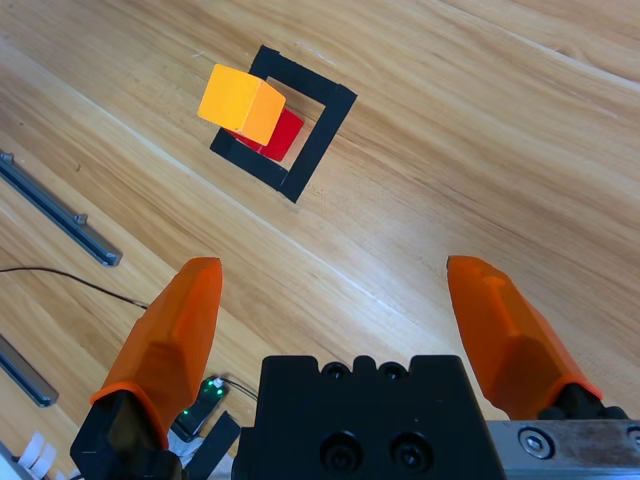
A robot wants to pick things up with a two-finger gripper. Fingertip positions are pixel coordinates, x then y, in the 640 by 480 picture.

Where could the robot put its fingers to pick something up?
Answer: [[216, 156], [287, 61]]

